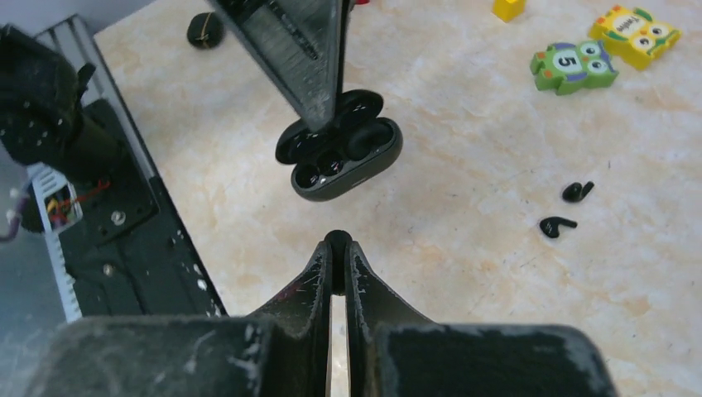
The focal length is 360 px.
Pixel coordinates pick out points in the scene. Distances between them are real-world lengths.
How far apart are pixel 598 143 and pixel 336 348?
335mm

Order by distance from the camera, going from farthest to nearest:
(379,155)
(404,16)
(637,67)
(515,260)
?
(404,16) → (637,67) → (515,260) → (379,155)

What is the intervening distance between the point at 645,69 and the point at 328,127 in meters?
0.372

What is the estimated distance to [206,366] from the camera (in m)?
0.031

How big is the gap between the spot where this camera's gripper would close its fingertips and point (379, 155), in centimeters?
6.3

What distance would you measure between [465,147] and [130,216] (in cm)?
34.8

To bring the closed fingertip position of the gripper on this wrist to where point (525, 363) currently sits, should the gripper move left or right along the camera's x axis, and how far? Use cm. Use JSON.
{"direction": "right", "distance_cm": 2.0}

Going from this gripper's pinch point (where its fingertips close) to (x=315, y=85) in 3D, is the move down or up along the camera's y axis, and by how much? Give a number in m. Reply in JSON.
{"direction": "up", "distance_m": 0.077}

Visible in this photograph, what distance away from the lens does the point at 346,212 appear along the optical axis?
1.126 feet

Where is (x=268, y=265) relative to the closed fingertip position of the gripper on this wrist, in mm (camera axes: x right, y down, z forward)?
(-73, 40, 184)

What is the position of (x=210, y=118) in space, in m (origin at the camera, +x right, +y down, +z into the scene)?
(-0.165, -0.097, 0.420)

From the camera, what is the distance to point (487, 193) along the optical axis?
13.00 inches

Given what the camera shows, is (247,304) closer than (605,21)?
Yes

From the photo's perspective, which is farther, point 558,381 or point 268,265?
point 268,265

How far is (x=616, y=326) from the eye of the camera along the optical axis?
0.887ft

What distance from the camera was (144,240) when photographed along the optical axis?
1.181 feet

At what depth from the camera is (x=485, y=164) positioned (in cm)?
34.3

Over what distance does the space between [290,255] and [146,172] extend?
20.3 cm

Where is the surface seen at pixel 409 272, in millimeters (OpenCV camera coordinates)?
(50, 62, 311)

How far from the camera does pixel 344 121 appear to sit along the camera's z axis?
18.7 centimetres

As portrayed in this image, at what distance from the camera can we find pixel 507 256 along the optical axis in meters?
0.304

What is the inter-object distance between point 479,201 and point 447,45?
200mm

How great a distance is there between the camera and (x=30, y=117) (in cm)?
29.2

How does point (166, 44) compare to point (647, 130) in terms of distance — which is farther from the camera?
point (166, 44)

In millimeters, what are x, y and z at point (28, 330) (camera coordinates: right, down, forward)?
(-304, 122, 334)

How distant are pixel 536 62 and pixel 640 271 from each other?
22.2 centimetres

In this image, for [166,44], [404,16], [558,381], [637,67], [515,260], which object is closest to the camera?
[558,381]
